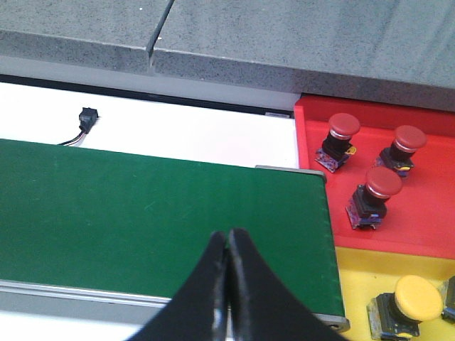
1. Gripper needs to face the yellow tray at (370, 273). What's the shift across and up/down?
15.2 cm right; 17.6 cm down.
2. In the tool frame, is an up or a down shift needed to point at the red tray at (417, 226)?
Down.
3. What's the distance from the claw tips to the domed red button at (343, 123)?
35.1 cm.
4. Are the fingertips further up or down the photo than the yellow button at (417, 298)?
Up.
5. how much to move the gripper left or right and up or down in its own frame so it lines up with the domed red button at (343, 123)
13.9 cm right; 3.5 cm down.
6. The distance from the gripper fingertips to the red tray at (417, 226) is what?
38.9 cm.
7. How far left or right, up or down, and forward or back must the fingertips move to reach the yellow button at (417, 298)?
15.3 cm right; 13.5 cm down; 13.5 cm forward.
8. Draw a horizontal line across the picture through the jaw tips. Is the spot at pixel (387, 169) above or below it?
Above.
